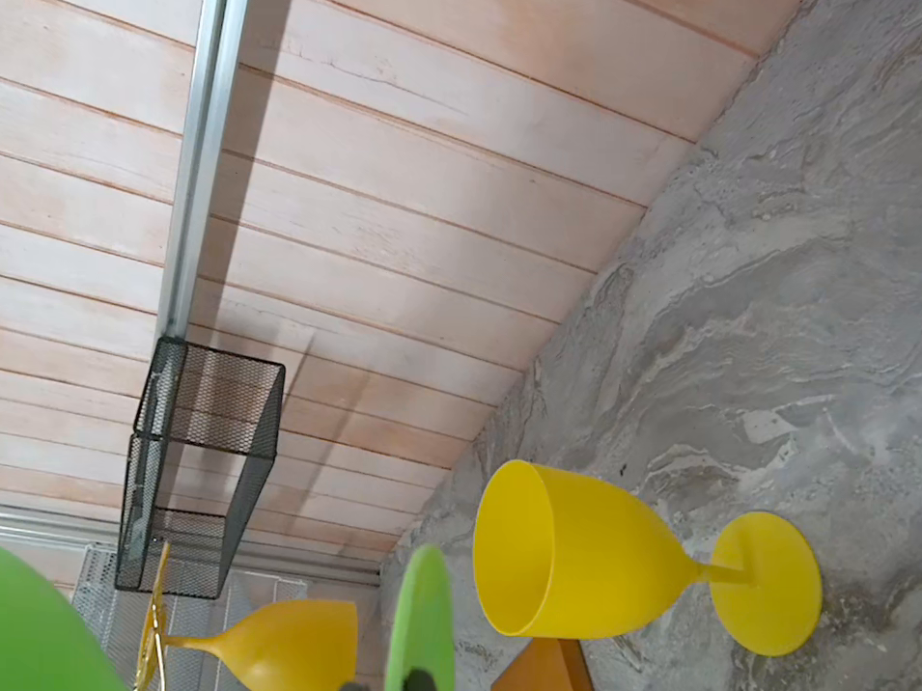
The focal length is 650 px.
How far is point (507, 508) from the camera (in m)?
0.38
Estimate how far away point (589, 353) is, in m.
0.60
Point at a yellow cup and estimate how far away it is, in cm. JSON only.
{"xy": [586, 567], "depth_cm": 31.1}
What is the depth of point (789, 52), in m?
0.44
